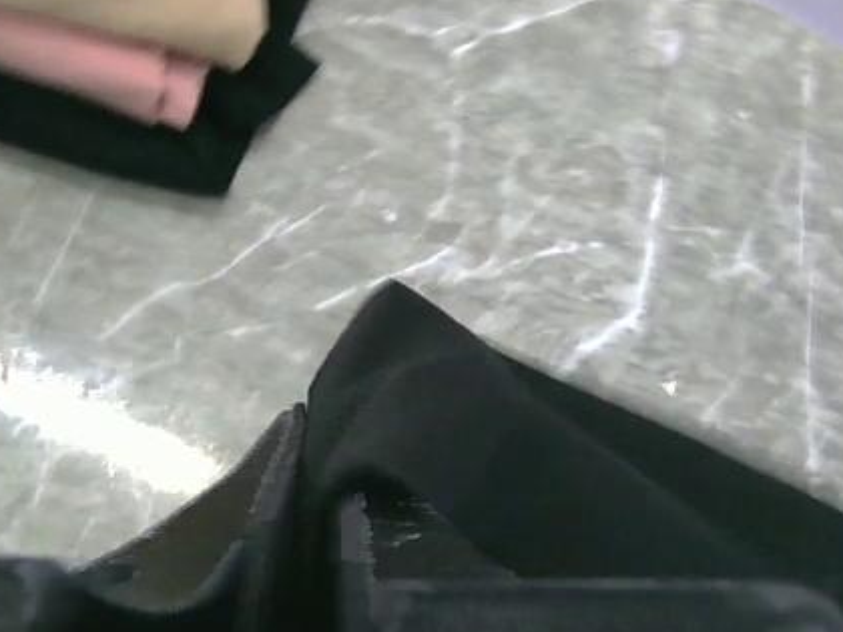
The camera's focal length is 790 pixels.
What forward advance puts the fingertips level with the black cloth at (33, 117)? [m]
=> 0.216
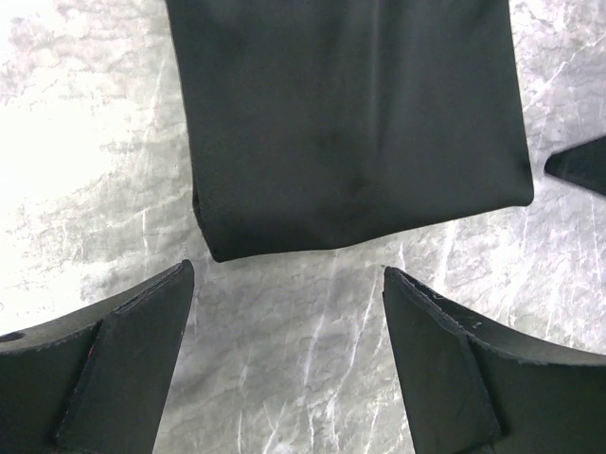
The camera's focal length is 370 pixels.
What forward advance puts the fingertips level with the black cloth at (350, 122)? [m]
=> 0.099
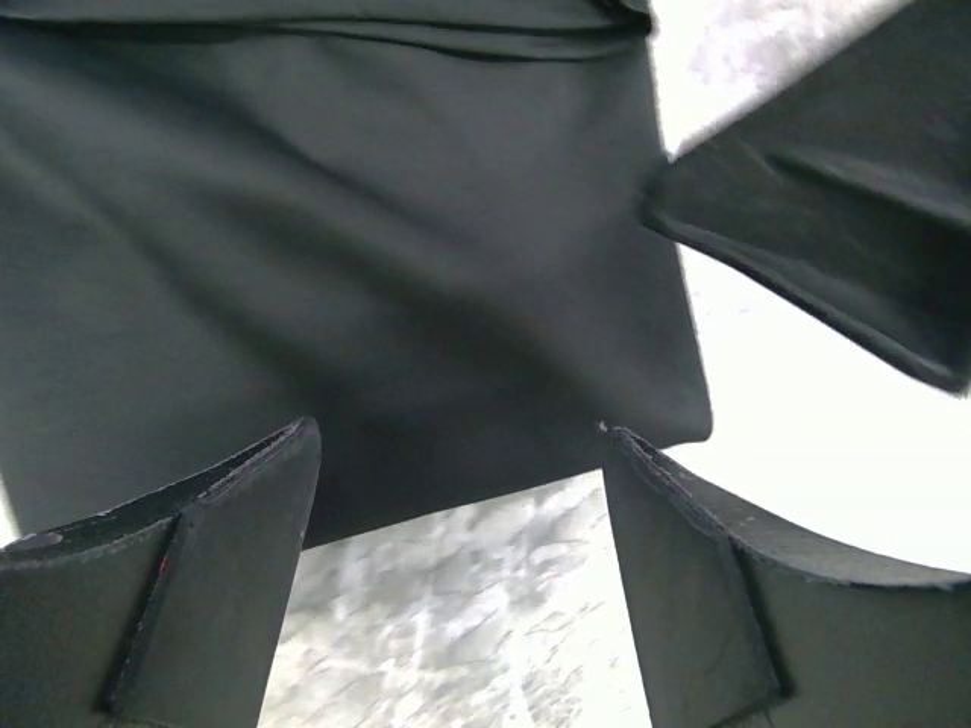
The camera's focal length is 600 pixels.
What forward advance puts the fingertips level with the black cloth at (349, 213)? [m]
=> 0.077
